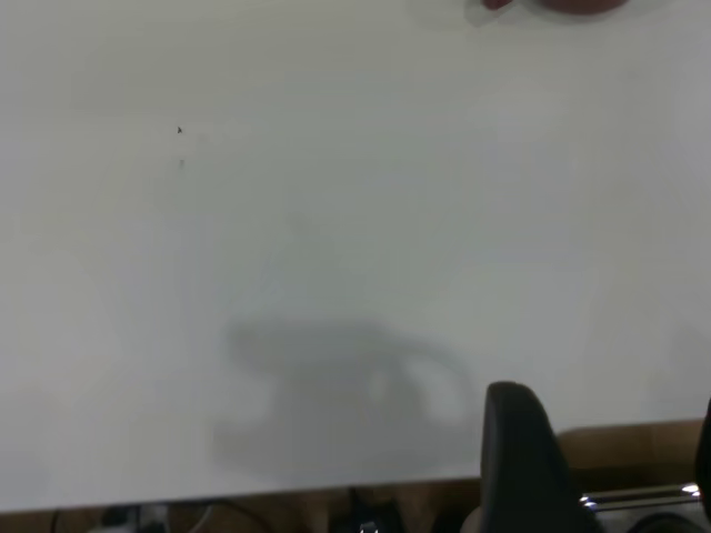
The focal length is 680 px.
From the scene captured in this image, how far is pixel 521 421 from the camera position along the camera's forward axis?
107mm

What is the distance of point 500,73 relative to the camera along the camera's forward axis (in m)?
0.451

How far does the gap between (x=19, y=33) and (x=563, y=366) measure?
1.380ft

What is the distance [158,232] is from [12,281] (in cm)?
9.8

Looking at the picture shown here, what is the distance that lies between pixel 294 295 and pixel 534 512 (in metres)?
0.361

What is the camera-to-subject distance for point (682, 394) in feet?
1.394

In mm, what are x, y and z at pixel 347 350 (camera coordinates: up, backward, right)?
(-48, -433, -10)

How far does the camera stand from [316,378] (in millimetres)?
432

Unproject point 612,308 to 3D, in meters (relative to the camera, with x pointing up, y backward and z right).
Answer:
(-0.021, -0.432, 0.157)

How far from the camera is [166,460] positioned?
1.409 ft

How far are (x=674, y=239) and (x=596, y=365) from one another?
0.313ft

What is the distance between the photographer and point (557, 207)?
44.0 centimetres

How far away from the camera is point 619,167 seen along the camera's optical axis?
442mm

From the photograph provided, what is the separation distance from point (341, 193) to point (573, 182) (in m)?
0.150

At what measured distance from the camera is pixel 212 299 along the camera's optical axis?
43.9cm

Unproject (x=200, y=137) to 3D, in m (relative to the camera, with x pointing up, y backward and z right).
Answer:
(0.091, -0.451, -0.107)

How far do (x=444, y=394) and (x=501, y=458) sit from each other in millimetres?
336

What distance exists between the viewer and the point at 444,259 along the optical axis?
43.8 centimetres
